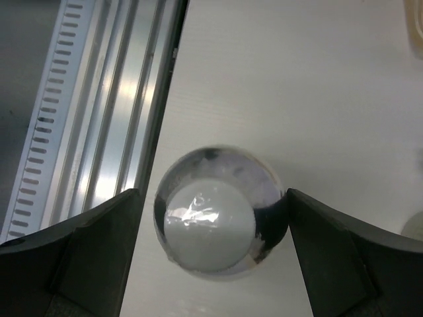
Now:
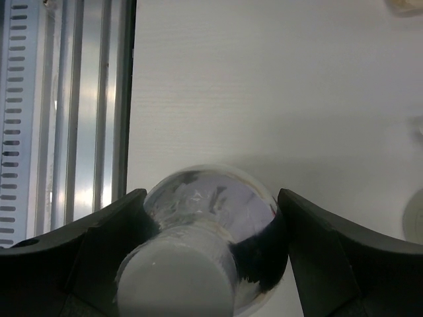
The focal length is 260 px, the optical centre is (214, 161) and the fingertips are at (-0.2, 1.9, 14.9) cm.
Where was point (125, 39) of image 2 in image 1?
[172, 35]
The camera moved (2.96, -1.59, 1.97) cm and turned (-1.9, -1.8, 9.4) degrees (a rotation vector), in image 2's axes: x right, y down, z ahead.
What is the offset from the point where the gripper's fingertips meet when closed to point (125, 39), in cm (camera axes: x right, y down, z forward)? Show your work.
Same point in image 1: (172, 35)
Lens distortion: small
Without the rotation = (172, 35) rotated by (1.9, 1.8, -9.4) degrees = (159, 33)
Parallax in x = 159 − 125 = 34 px
Pixels from centre = 159 − 214 = -55 px
Depth = (focal length × move right − pixels from centre × move ahead) ÷ parallax = (260 × 2.96 − (-55) × 1.97) ÷ 34 = (769.6 − (-108.35)) ÷ 34 = 877.95 ÷ 34 = 25.8 cm
Right of the camera ≈ -8.9 cm
Down from the camera ≈ -12.3 cm
From the fingertips = (right, down, depth) − fingertips = (-8.9, -12.3, 25.8) − (-0.2, 1.9, 14.9) = (-8.7, -14.2, 10.9) cm
Between the fingers? no
